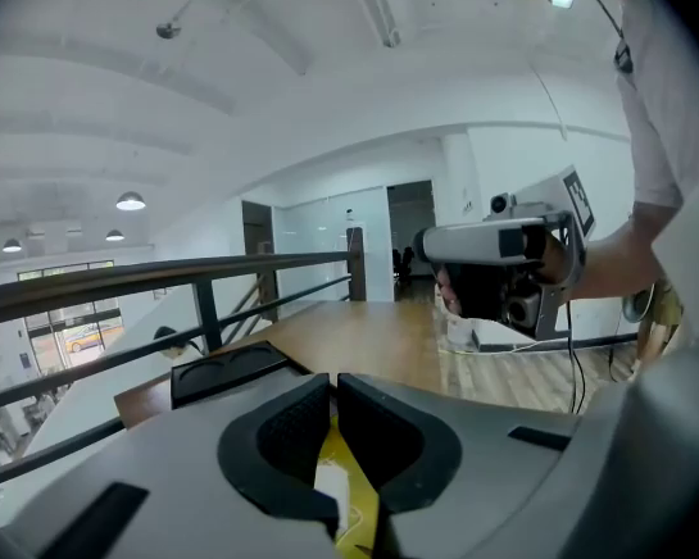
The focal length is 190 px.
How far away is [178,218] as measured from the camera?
156.71 inches

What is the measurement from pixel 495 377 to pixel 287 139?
378.0 cm

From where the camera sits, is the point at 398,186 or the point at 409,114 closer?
the point at 409,114

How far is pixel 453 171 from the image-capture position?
307.3 cm

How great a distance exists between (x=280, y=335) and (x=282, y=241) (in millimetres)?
5251

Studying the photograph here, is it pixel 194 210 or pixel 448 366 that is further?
pixel 194 210

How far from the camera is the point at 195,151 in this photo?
3.381 meters

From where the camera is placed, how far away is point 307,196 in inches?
196.20

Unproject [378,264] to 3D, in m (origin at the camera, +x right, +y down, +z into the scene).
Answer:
(0.731, -0.366, 4.775)

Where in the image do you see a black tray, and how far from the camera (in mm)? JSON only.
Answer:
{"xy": [230, 372], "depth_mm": 270}

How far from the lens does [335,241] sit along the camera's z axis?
5043 millimetres

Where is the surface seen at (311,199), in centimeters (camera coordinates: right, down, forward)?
(-102.4, -219.3, 497.7)

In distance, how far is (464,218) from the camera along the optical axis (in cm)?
260.8

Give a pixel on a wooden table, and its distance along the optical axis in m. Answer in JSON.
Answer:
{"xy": [359, 340], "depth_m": 0.559}

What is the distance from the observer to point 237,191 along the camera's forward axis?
3091 millimetres

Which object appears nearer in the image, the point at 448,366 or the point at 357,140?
the point at 448,366

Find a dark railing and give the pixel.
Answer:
[116,283]

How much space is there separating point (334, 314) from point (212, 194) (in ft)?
13.774

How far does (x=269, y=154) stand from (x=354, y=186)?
2.388 m

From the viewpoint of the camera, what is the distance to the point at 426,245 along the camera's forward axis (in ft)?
0.434
